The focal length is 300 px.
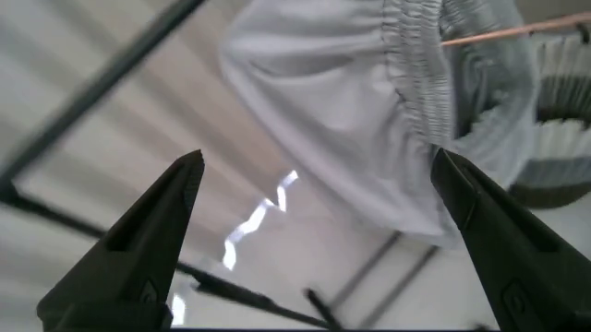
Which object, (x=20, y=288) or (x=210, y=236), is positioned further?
(x=210, y=236)

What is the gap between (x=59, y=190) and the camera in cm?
97.4

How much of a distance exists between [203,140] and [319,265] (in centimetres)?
72.8

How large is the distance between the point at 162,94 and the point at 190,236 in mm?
664

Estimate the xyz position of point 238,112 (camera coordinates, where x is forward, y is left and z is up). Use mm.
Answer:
(1247, 225, 223)

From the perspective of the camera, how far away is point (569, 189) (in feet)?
3.06

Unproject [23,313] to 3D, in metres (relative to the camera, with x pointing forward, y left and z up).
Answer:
(1.081, 0.975, -0.531)

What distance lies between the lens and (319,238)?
4.581 ft

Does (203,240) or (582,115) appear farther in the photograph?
(203,240)

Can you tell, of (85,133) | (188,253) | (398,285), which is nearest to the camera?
(85,133)

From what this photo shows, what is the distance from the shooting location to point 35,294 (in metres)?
1.08

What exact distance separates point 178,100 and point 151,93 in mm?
96

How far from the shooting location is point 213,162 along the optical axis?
129.3 cm

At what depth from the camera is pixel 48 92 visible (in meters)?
0.83

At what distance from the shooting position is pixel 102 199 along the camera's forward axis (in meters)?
1.08

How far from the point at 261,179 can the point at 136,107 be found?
665mm

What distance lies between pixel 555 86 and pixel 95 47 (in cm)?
141.0

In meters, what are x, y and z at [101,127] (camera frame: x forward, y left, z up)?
(0.980, 0.629, 0.128)

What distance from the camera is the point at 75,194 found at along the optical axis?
101.1 centimetres

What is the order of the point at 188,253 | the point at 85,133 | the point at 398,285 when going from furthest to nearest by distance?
the point at 188,253, the point at 398,285, the point at 85,133

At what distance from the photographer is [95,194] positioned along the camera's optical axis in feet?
3.48

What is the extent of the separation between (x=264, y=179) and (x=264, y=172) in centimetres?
3.5

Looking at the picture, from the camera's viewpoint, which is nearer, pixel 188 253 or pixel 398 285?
pixel 398 285
